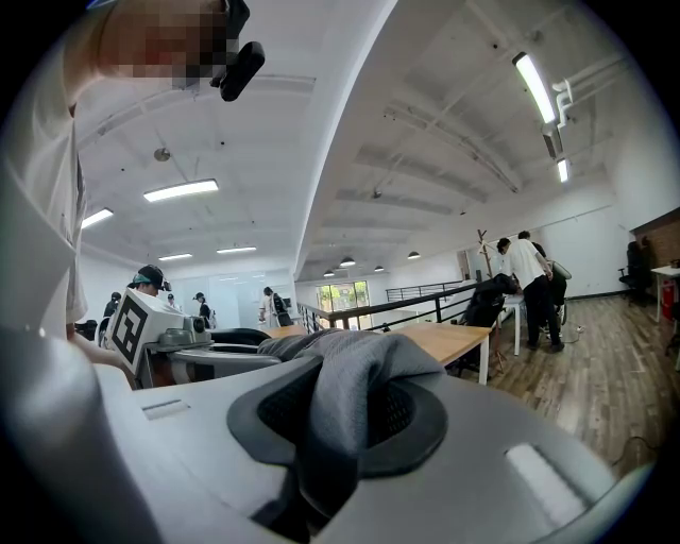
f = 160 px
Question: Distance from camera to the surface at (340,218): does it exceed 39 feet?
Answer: No

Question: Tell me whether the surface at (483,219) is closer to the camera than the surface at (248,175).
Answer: No

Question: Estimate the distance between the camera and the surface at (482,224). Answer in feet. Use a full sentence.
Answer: The surface at (482,224) has a depth from the camera of 14.0 feet.

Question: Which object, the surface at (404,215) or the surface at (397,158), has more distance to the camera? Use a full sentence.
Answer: Between the surface at (404,215) and the surface at (397,158), the one lying at greater depth is the surface at (404,215).

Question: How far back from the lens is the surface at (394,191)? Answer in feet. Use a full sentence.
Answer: From the lens, the surface at (394,191) is about 13.3 feet away.

